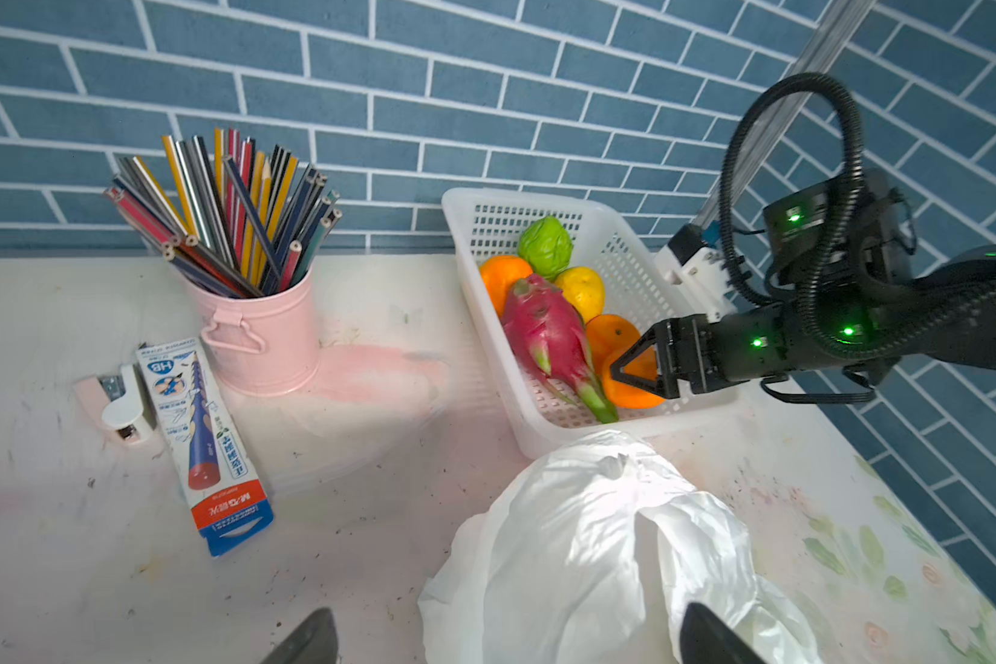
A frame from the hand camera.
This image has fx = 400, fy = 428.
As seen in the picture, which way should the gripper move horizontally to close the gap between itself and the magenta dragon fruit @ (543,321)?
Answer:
right
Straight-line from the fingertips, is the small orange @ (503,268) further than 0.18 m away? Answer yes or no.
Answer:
yes
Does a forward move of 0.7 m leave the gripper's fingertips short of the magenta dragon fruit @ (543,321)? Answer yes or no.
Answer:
no
